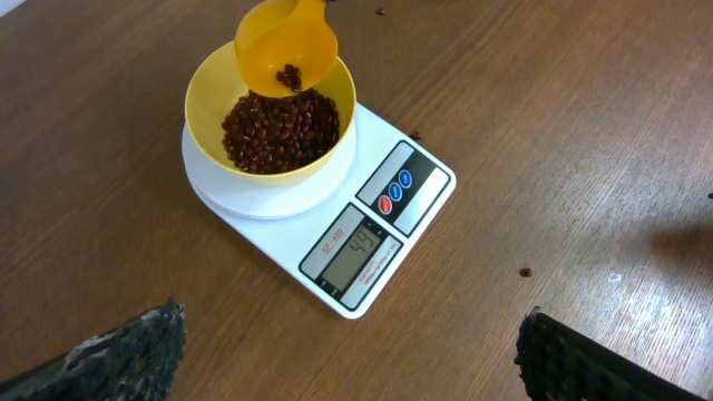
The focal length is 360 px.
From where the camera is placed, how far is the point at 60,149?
0.33 metres

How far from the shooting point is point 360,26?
0.38m

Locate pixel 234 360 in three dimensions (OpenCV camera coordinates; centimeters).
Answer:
(-9.4, 12.2, 27.7)

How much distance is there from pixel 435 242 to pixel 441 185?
0.05 meters

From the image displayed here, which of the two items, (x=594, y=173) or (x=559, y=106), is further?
(x=559, y=106)

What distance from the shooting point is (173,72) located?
36.1 centimetres

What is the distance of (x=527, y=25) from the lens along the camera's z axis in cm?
39.0

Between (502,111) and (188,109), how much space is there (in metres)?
0.28

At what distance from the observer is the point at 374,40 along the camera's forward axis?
37.8cm

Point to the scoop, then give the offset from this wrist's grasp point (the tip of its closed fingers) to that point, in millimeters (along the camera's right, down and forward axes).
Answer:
[286, 46], offset (-42, -128, 125)

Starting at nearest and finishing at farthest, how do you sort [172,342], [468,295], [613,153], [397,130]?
[172,342], [468,295], [397,130], [613,153]

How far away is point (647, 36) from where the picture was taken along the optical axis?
1.275 ft

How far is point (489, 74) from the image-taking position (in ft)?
1.21

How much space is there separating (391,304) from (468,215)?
103 millimetres

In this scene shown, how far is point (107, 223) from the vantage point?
31.0cm

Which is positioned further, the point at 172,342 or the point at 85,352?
the point at 172,342

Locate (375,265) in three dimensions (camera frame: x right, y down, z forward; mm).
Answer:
(15, 51, 286)

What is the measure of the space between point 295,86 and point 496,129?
0.673ft
